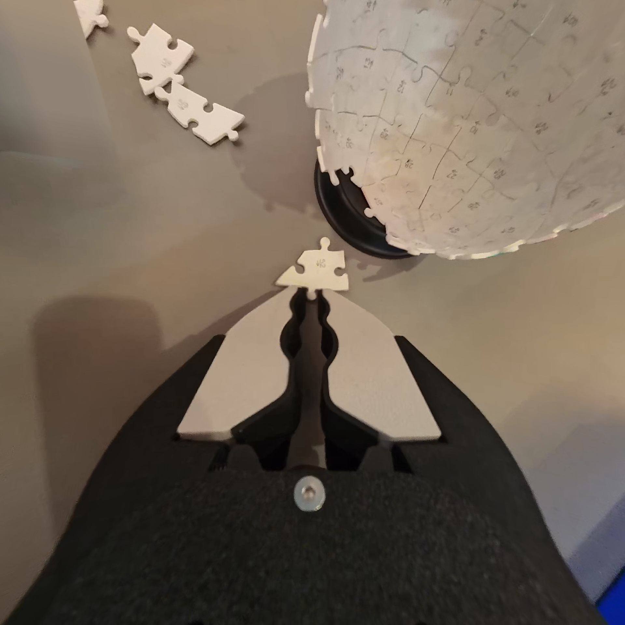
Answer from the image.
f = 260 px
estimated depth of the glossy black stand at [348, 216] (cm):
14.8
d(the spot at pixel [433, 374], the spot at pixel [381, 442]) (cm):
2.9
more distant of the spot at pixel [584, 255] / the spot at pixel [381, 442]:
spot at pixel [584, 255]
the spot at pixel [375, 326] camera range (cm):
9.9
farther target (the spot at pixel [423, 290], the spot at pixel [63, 464]):
spot at pixel [423, 290]
viewer distance to the spot at pixel [489, 10] (cm):
12.0
